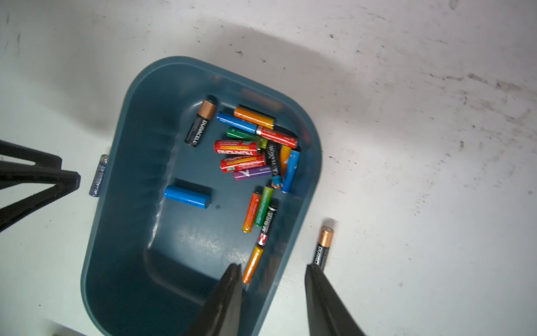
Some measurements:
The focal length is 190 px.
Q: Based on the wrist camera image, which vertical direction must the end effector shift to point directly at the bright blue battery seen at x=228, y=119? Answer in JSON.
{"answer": "up"}
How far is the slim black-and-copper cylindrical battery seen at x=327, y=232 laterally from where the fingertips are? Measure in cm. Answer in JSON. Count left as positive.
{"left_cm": -6.0}
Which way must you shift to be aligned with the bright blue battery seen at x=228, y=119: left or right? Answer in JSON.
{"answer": "left"}
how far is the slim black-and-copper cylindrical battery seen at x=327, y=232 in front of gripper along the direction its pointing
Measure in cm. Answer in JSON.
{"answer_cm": 8.5}
